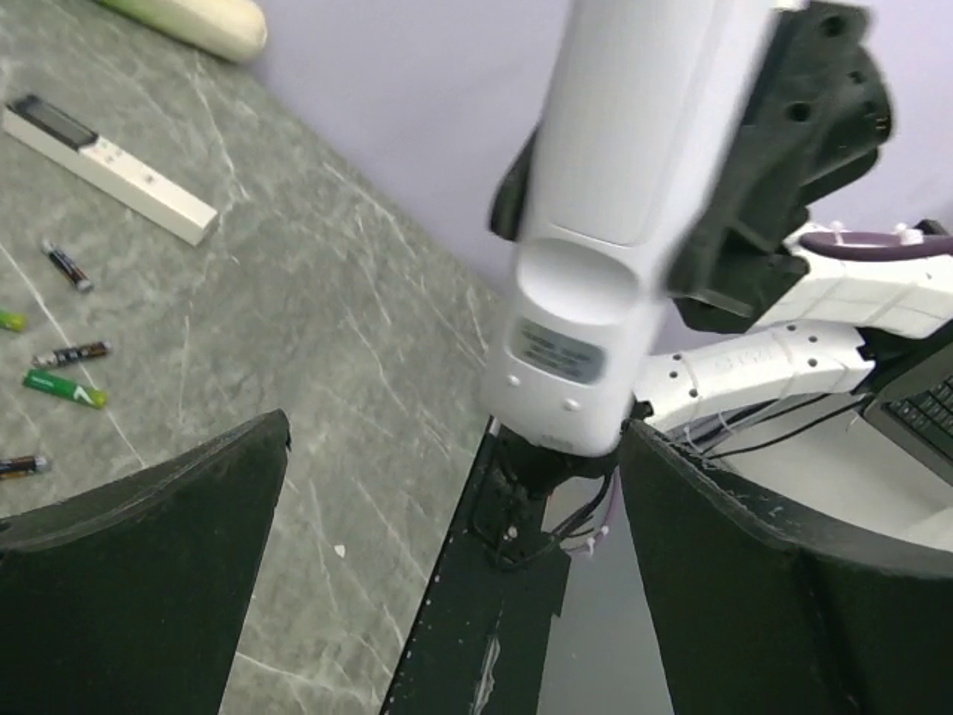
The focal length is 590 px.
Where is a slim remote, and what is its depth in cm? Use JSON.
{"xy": [104, 149], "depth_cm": 44.4}
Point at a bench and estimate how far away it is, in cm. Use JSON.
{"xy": [298, 344], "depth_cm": 49.3}
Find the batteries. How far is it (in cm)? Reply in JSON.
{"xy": [63, 389], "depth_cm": 34.6}
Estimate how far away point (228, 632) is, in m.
0.12
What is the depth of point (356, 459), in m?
0.46
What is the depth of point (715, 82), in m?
0.13
